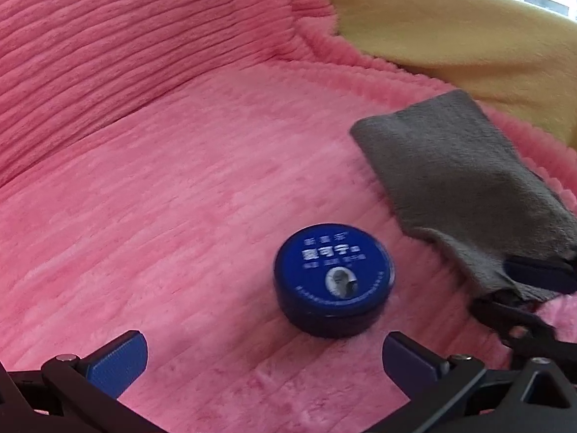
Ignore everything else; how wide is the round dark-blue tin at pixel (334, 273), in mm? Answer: 63 mm
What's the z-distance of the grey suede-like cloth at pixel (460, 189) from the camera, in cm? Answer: 21.9 cm
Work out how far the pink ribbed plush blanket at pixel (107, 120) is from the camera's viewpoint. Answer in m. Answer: 0.380 m
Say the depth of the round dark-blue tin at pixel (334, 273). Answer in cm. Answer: 19.1 cm
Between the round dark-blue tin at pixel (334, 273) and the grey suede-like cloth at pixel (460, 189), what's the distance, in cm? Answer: 11.3 cm
